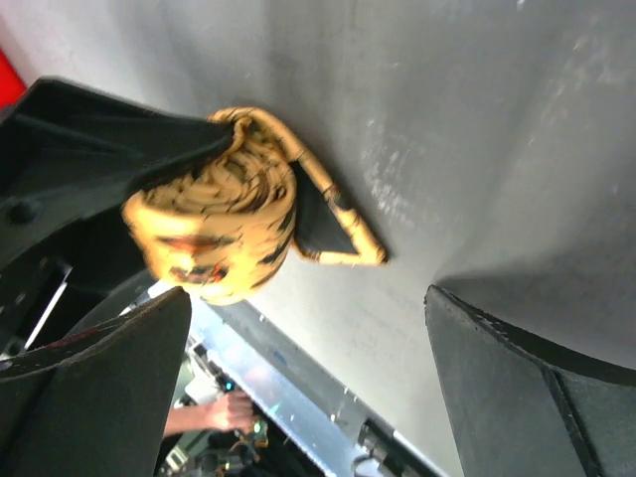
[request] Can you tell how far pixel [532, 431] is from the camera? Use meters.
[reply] It's 0.078 meters away.
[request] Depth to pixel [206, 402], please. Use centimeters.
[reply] 97.6 centimeters from the camera.
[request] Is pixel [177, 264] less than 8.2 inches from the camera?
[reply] yes
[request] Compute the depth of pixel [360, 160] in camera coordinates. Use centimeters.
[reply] Around 13.3 centimeters.
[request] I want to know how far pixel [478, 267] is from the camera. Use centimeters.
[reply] It's about 12.6 centimeters away.
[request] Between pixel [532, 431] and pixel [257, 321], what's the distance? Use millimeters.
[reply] About 325 millimeters apart.
